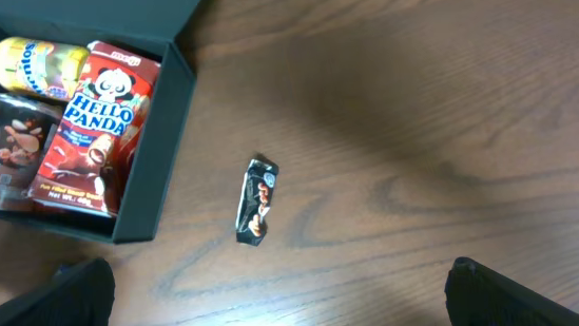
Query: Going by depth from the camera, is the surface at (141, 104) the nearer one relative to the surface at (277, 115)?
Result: Yes.
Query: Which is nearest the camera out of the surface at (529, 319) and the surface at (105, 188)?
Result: surface at (529, 319)
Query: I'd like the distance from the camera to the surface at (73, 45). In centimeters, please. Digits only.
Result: 32.4
